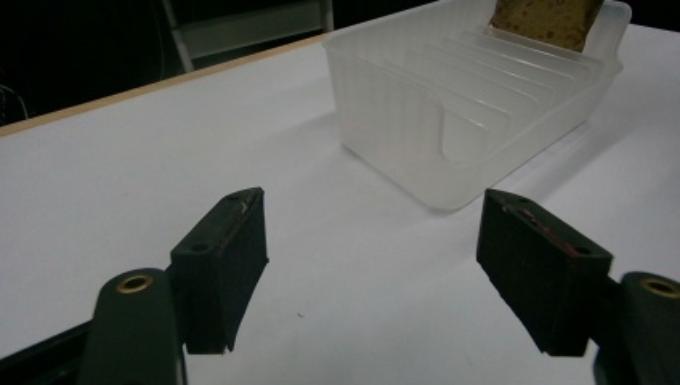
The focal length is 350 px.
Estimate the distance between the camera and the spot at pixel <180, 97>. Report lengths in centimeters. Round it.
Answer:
40
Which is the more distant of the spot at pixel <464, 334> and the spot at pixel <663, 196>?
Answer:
spot at pixel <663, 196>
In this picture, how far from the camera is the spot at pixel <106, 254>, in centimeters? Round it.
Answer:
24
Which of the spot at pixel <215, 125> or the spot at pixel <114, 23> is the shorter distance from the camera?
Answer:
spot at pixel <215, 125>
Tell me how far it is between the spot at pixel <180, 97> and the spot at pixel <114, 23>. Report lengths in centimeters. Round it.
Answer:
132
